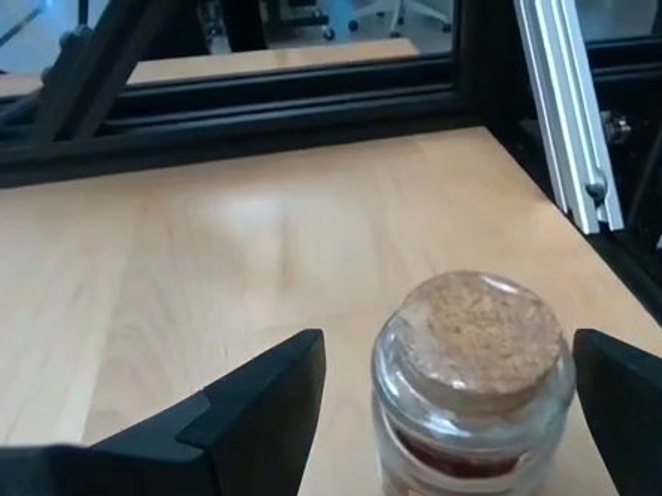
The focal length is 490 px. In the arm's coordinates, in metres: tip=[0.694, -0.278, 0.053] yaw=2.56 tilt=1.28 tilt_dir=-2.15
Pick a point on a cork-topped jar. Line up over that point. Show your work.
Cork-topped jar: pixel (472, 392)
Spot straight below the gripper: (446, 357)
Offset right in the image ~ 0.002 m
Offset up in the image ~ -0.025 m
Image right, in the arm's axes = (cos(yaw), sin(yaw)) = (cos(2.56), sin(2.56)) = (-0.836, 0.549)
Image up, in the arm's axes = (-sin(yaw), cos(yaw)) = (-0.549, -0.836)
Move = offset right * image right + offset up * image up = 0.002 * (-0.836, 0.549) + (-0.025) * (-0.549, -0.836) = (0.012, 0.022) m
Goal = tip + move = (0.694, -0.278) + (0.012, 0.022) = (0.706, -0.256) m
Length of the move = sqrt(0.012**2 + 0.022**2) = 0.025 m
Already lined up (within 0.02 m)? 0.025 >= 0.02, so no
